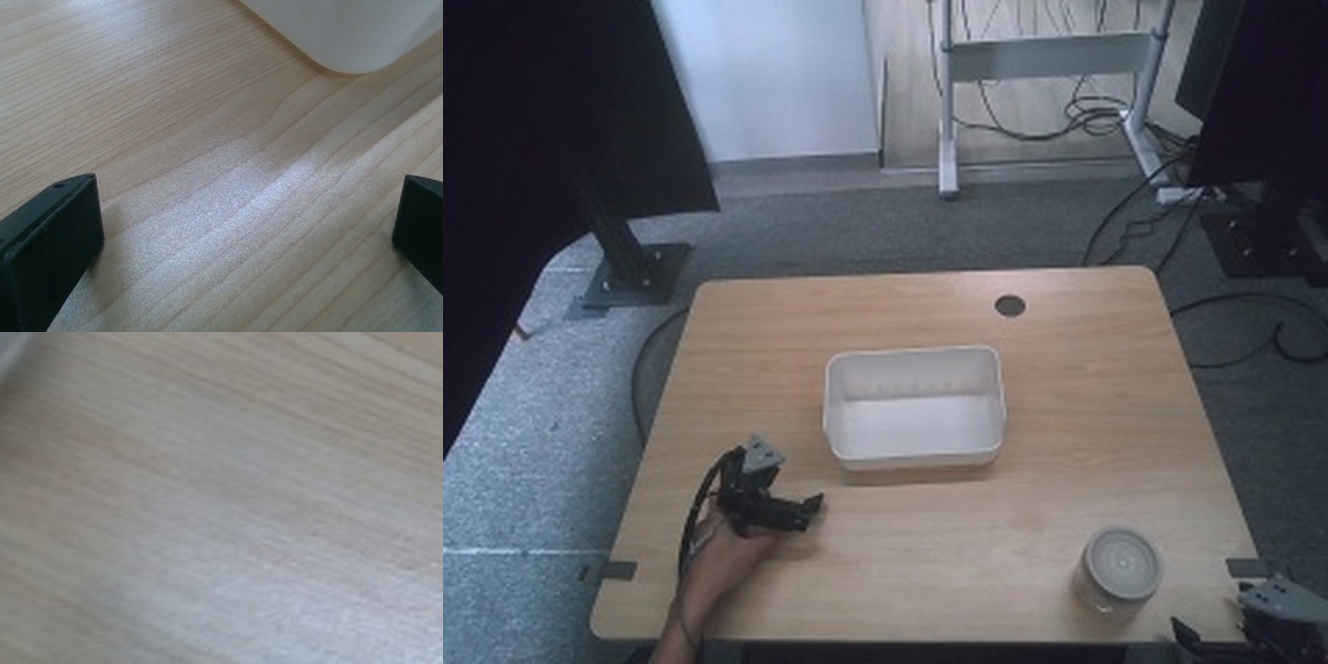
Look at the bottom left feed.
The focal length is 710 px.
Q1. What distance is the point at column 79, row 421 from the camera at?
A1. 13.4 cm

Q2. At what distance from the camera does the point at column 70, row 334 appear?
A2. 14.5 cm

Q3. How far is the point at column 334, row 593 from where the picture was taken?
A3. 11.5 cm

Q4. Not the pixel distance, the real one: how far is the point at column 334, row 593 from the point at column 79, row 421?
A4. 5.7 cm

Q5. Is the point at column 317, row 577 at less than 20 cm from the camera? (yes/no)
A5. yes

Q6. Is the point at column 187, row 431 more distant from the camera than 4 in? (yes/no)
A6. yes

